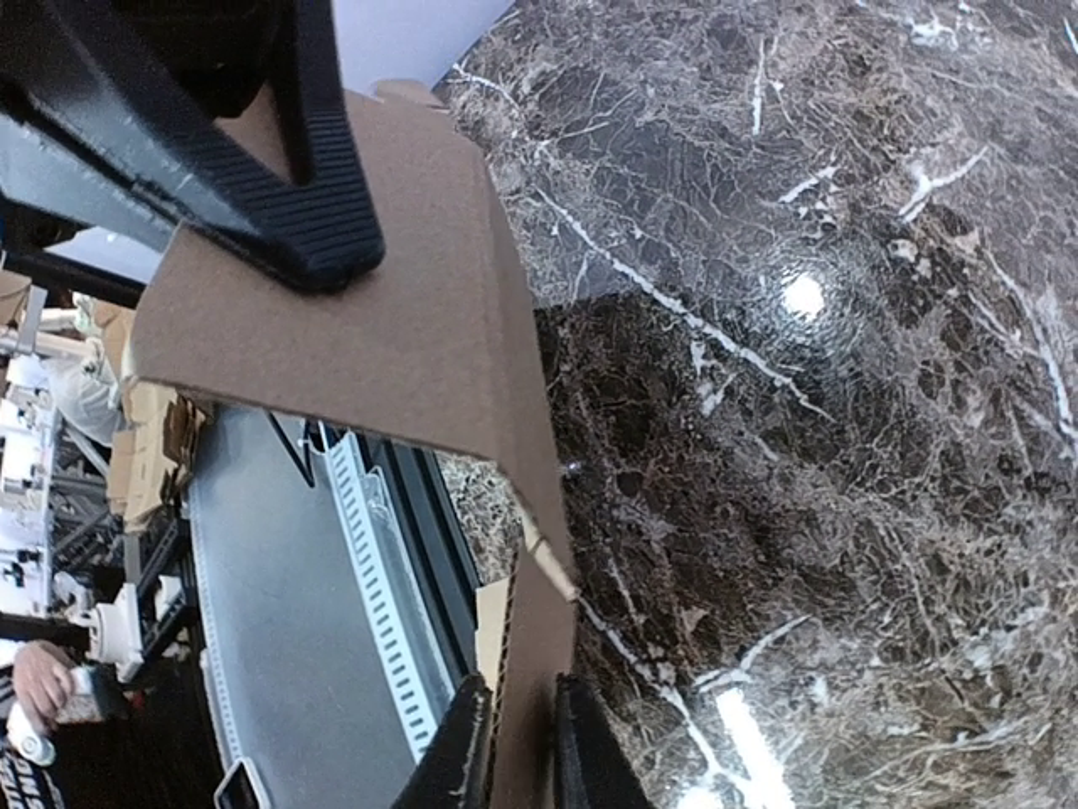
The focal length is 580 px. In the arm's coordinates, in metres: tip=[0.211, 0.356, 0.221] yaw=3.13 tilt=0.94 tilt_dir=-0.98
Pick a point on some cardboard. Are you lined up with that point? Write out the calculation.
Cardboard: pixel (421, 354)
Spot straight below the gripper: (790, 604)
Offset right in the picture ≈ 0.009 m, ignoring height (the point only appears left of the landing spot because of the viewpoint)
Offset up in the picture ≈ 0.051 m
Picture right, in the arm's axes = (cos(yaw), sin(yaw)) = (cos(3.13), sin(3.13)) = (-1.000, 0.012)
Picture up, in the arm's axes = (-sin(yaw), cos(yaw)) = (-0.012, -1.000)
Move = offset right × picture right + offset up × picture up = 0.009 × (-1.000, 0.012) + 0.051 × (-0.012, -1.000) = (-0.010, -0.051) m
New position = tip + move = (0.211, 0.356) + (-0.010, -0.051) = (0.201, 0.305) m
Distance to move = √((-0.010)² + (-0.051)²) = 0.052 m
Lined up (within 0.02 m)? 0.052 ≥ 0.02, so no
